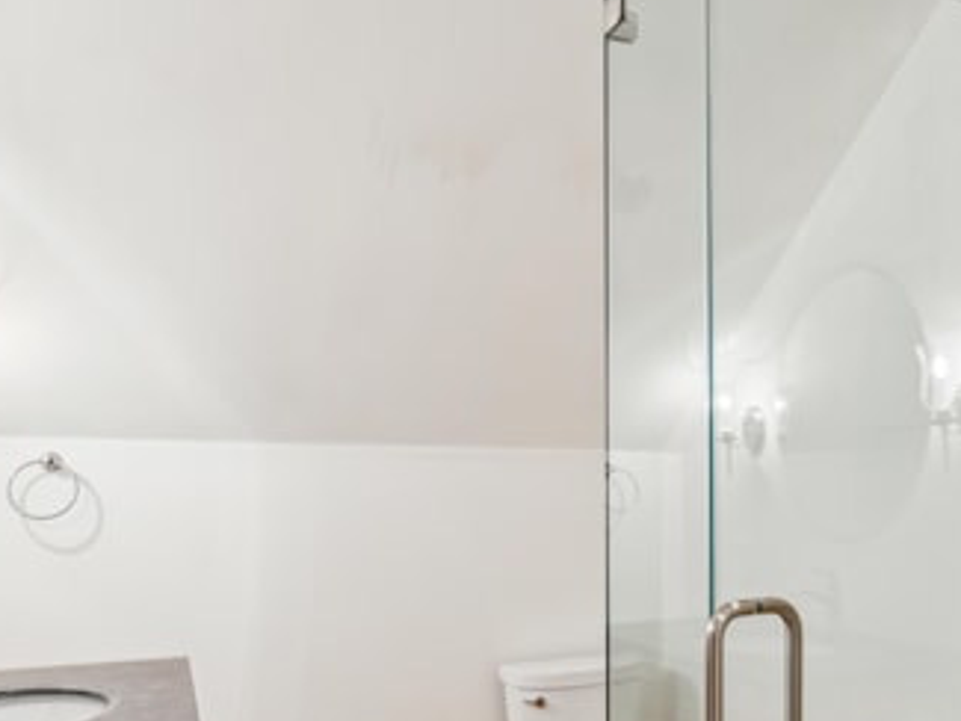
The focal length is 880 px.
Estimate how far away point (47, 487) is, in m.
2.166
